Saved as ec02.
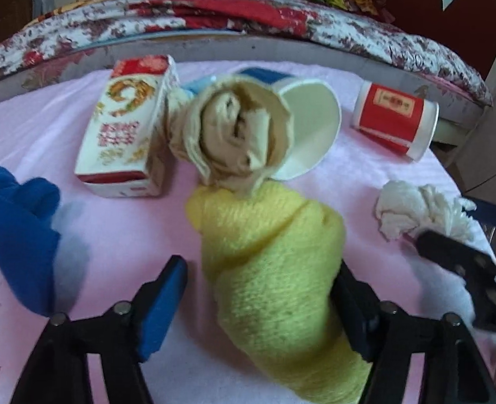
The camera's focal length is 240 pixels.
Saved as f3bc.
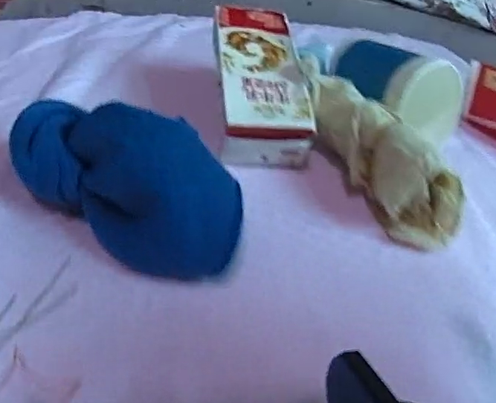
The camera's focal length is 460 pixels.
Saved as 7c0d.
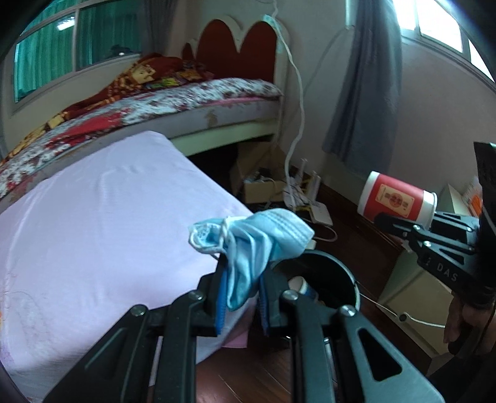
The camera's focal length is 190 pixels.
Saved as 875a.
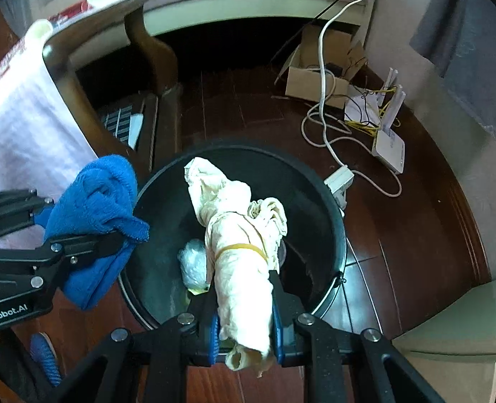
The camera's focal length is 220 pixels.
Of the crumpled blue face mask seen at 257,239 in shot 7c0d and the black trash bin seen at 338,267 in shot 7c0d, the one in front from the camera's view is the crumpled blue face mask.
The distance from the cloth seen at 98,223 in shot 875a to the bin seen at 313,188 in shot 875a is 7.9 inches.
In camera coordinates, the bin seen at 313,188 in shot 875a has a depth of 9.0 inches.
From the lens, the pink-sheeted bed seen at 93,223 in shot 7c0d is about 9.1 inches away.
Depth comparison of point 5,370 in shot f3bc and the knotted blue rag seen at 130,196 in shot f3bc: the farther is the knotted blue rag seen at 130,196 in shot f3bc.
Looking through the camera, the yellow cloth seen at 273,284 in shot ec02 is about 3.1 inches away.
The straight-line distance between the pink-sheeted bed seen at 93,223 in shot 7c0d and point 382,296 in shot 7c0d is 35.7 inches.
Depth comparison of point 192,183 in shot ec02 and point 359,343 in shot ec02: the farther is point 192,183 in shot ec02.
